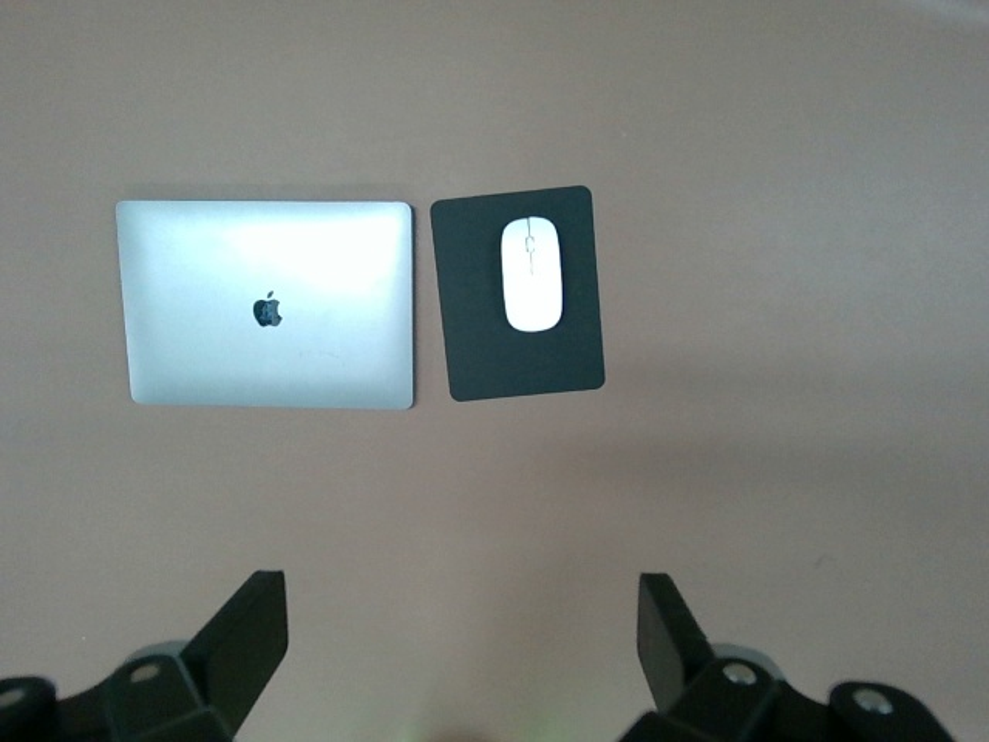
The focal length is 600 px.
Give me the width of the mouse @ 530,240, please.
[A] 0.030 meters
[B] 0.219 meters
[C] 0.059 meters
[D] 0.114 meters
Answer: [C]
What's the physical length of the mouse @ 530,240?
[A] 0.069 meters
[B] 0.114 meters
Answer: [B]
